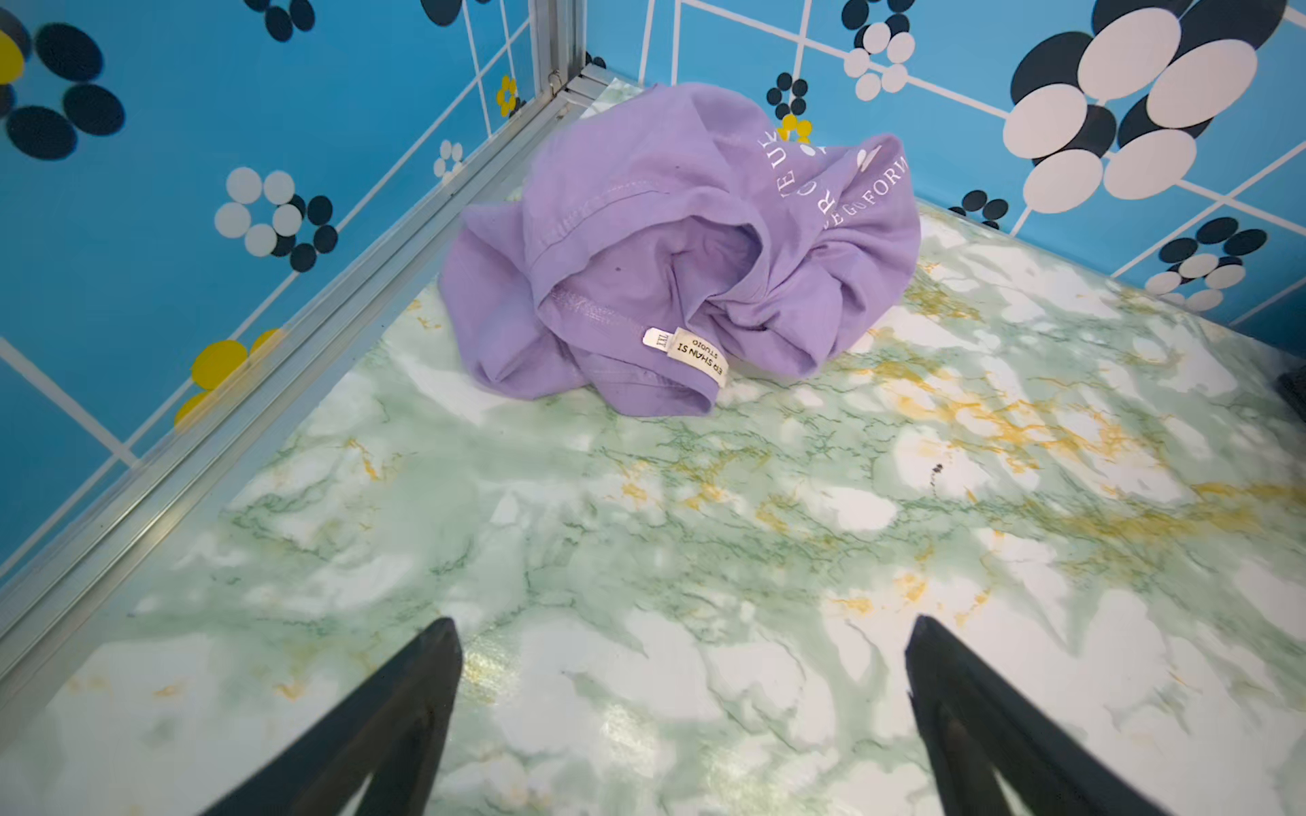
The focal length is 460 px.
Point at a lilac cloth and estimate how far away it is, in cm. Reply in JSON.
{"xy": [677, 219], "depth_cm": 22.4}
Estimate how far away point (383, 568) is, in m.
0.20
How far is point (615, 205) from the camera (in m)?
0.22
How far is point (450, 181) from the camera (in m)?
0.38
